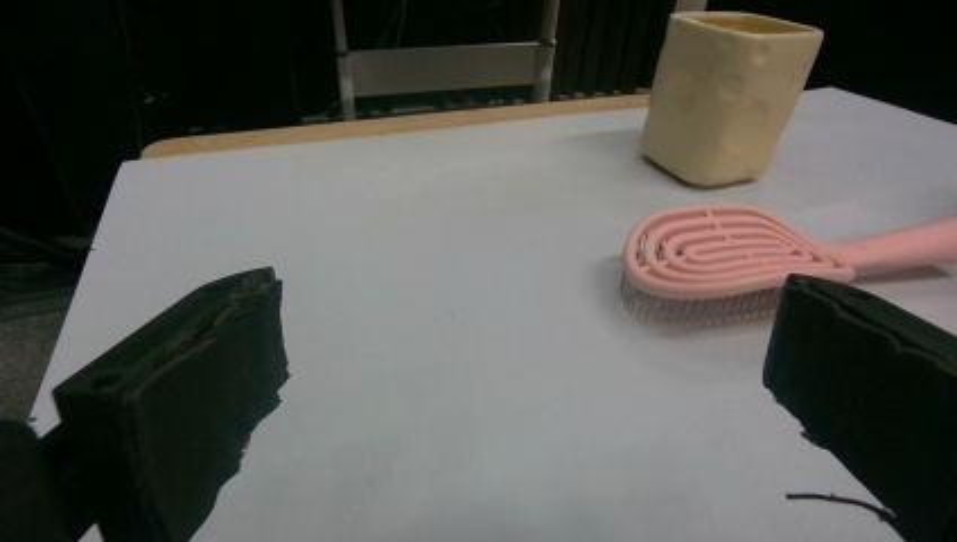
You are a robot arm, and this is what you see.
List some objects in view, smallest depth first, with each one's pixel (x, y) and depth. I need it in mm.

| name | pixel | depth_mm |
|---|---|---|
| pink hairbrush | [698, 265] | 238 |
| beige ceramic cup | [725, 89] | 330 |
| white metal chair | [362, 73] | 1670 |

